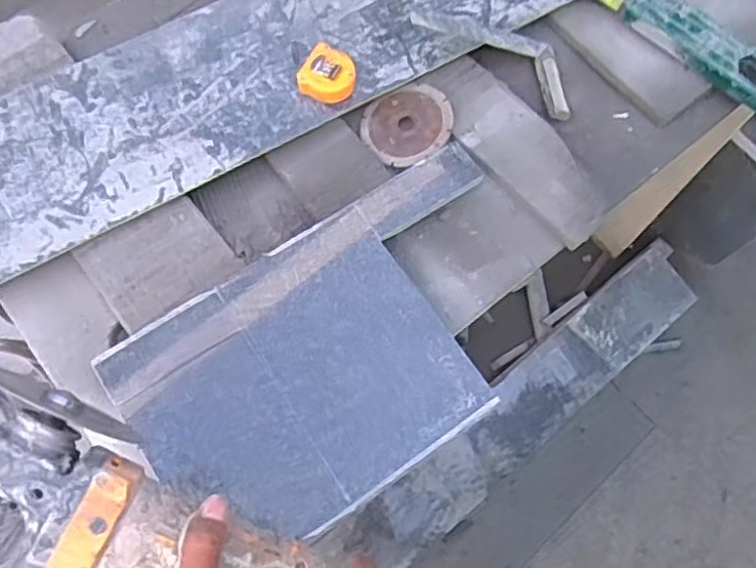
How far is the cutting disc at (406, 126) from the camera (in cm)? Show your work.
Edges: (369, 147), (448, 99)
True size ≈ 10.5 cm
Size in the image = √((448 - 369)² + (147 - 99)²) = 92 px
Focal length ≈ 670 px
Depth = focal length · true size / size in the image = 670 · 10.5 / 92 = 76.5 cm
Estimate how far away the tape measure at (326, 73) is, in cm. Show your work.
Edges: (302, 63), (355, 89)
True size ≈ 6.5 cm
Size in the image = √((355 - 302)² + (89 - 63)²) = 59 px
Depth = focal length · true size / size in the image = 670 · 6.5 / 59 = 73.8 cm
